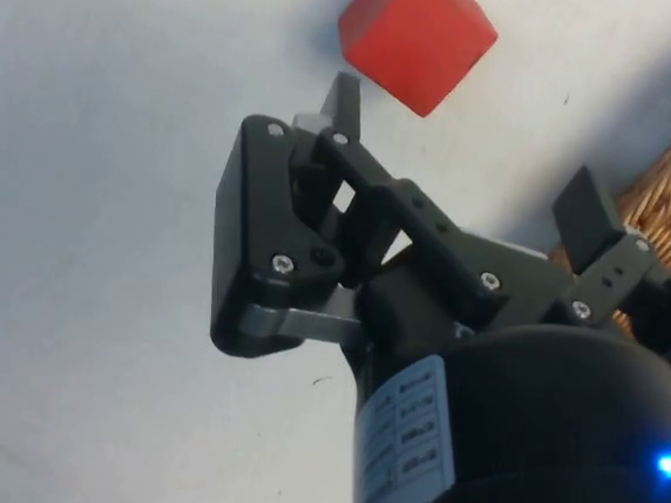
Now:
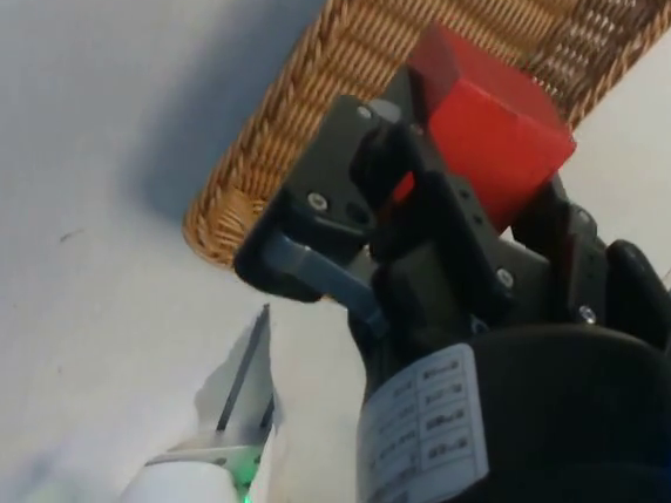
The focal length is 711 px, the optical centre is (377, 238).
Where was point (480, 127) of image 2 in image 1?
out of view
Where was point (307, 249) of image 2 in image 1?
moved
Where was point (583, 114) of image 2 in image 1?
out of view
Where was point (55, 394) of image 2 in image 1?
out of view
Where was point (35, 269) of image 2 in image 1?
[286, 404]
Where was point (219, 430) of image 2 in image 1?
out of view
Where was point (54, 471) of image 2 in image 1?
out of view
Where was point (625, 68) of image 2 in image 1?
out of view
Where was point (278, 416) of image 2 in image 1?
out of view
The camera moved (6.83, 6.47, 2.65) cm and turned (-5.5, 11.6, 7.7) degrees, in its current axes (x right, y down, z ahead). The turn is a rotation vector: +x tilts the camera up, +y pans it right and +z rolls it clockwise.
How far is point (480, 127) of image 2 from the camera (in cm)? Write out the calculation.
In image 1: out of view, so can't triangulate
Depth ≈ 19.6 cm
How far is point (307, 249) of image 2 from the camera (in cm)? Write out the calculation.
In image 1: it moved, so can't triangulate
Depth ≈ 14.2 cm
